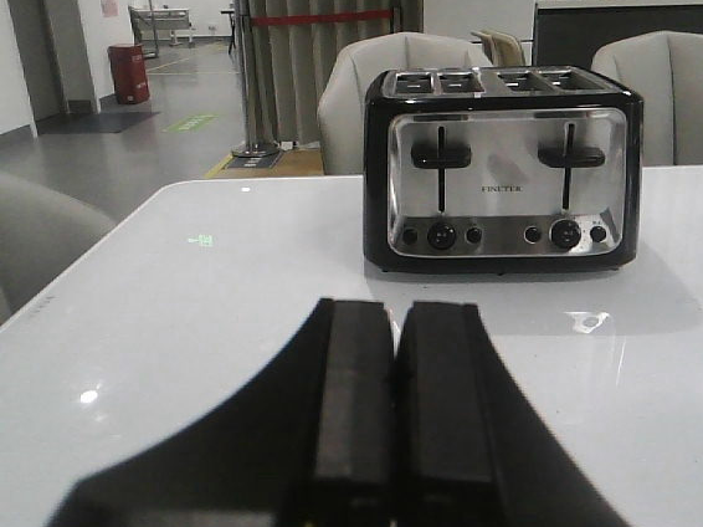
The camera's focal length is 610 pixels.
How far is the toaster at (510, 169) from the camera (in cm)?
55.7
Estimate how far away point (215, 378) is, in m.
0.452
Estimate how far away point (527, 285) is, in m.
0.580
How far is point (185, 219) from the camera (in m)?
0.777
